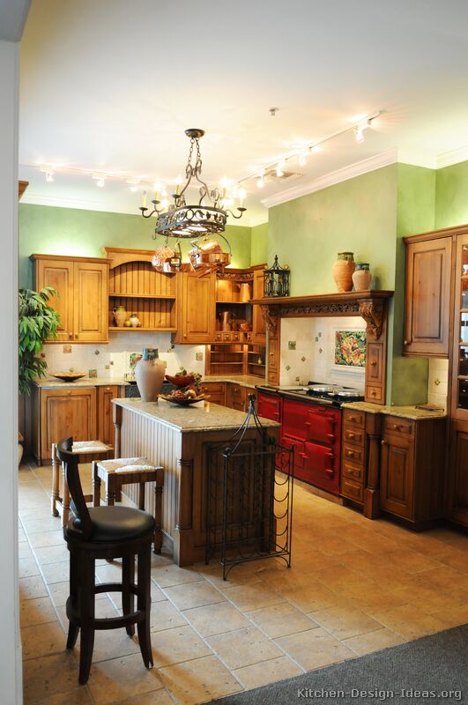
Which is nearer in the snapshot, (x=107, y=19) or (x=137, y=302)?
(x=107, y=19)

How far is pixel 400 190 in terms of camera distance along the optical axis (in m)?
5.06

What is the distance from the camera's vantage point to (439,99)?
393 centimetres

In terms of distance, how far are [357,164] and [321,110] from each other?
1.38 m

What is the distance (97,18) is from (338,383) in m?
4.53

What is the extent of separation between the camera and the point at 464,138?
472cm

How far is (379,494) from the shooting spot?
4.95m

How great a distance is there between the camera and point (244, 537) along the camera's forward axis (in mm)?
4070

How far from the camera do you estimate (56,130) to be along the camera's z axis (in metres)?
4.67

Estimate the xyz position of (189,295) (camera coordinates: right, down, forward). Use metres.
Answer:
(-0.60, -0.77, 7.73)

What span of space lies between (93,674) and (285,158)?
174 inches

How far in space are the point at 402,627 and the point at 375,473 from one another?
6.24ft

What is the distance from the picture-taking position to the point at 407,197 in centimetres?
509

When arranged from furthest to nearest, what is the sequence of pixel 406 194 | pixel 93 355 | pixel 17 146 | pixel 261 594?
pixel 93 355
pixel 406 194
pixel 261 594
pixel 17 146

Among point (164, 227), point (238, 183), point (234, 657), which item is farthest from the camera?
point (238, 183)

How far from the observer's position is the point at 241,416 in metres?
4.32

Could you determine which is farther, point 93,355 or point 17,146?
point 93,355

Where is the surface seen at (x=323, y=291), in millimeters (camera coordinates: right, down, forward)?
(957, -652, 6031)

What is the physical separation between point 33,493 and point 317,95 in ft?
13.9

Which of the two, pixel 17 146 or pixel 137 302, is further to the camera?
pixel 137 302

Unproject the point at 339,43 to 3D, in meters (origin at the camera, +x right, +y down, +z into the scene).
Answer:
(0.60, -1.75, 3.20)

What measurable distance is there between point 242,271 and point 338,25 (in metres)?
5.15

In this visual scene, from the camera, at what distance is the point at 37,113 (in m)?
4.28
